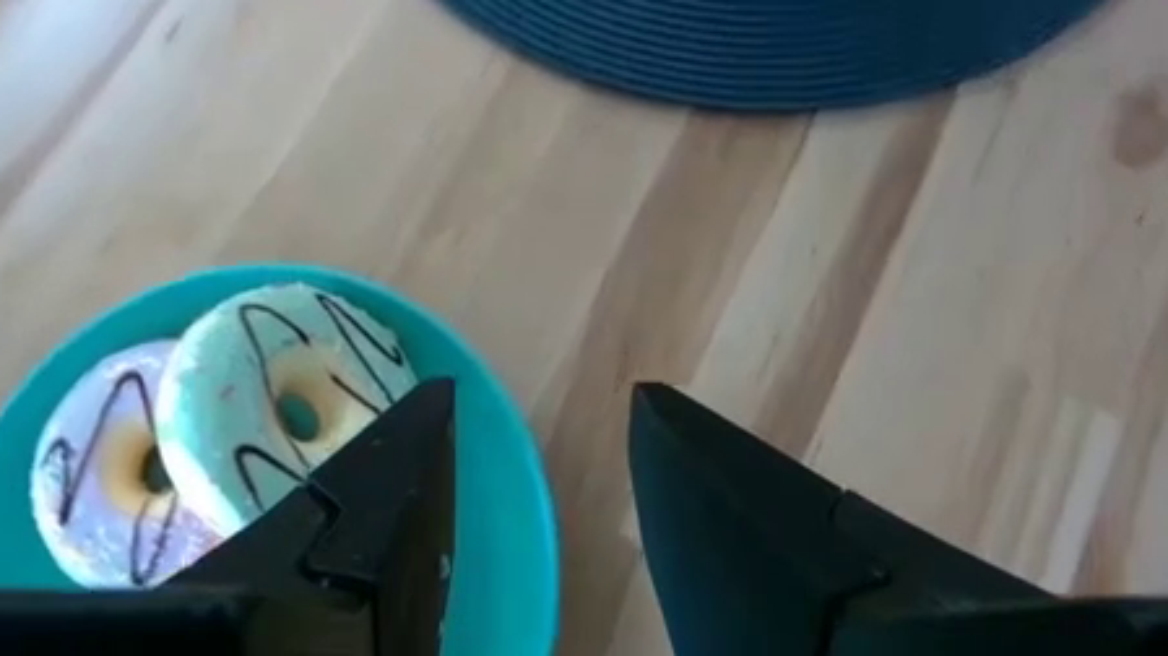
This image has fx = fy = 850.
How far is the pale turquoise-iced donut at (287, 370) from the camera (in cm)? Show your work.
Real size ≈ 7.6 cm
Opposite edges: (167, 470), (358, 309)
Apparent size = √((358 - 167)² + (470 - 309)²) = 250 px
Depth = focal length · real size / apparent size = 850 · 7.6 / 250 = 25.8 cm
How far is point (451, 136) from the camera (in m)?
0.331
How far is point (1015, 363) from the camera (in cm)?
28.8
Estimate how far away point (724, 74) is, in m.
0.330
